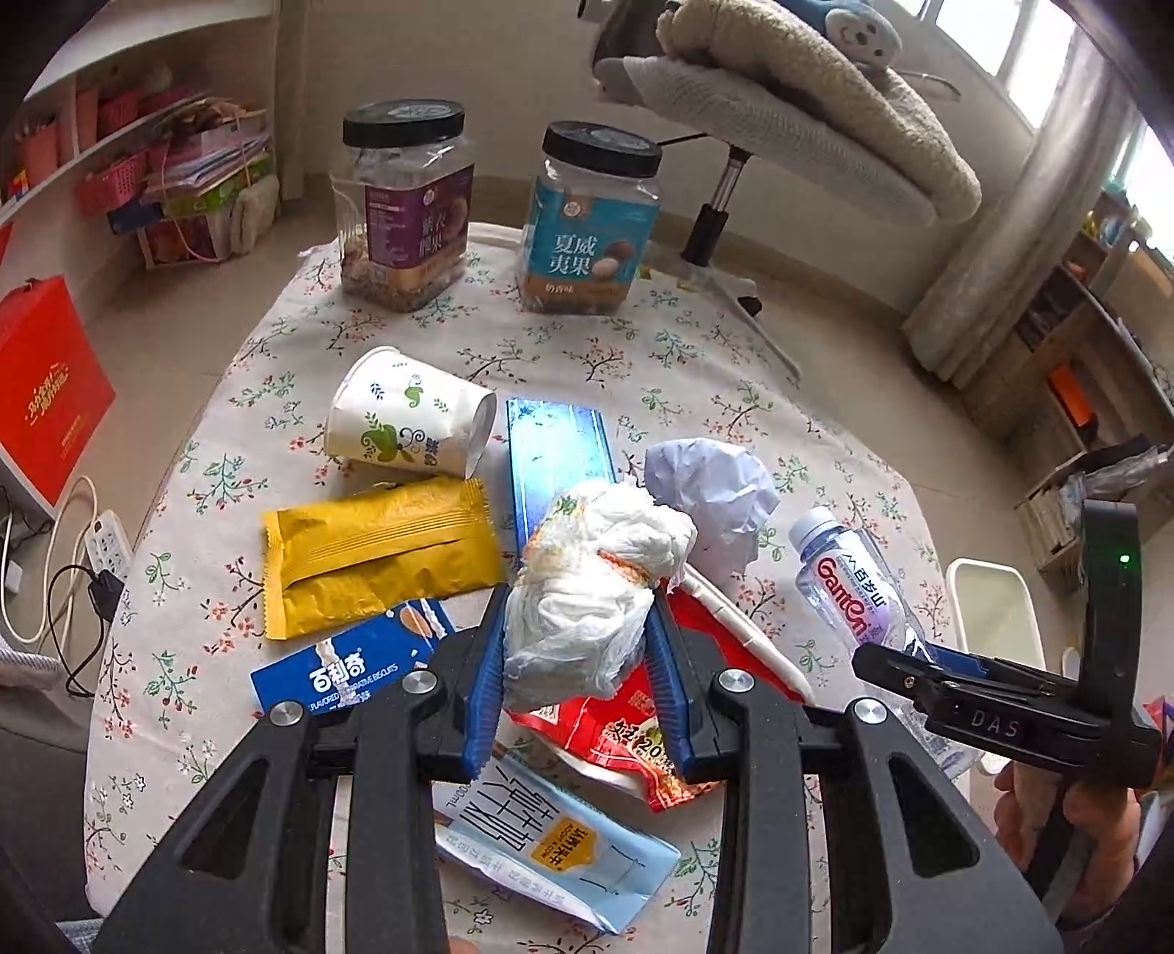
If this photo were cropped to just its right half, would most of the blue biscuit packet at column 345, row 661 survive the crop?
no
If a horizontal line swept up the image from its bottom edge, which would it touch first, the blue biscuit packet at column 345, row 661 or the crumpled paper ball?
the blue biscuit packet
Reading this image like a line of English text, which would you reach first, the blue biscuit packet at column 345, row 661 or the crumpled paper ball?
the blue biscuit packet
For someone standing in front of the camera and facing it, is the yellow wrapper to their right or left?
right
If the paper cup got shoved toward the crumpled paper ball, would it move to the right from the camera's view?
yes
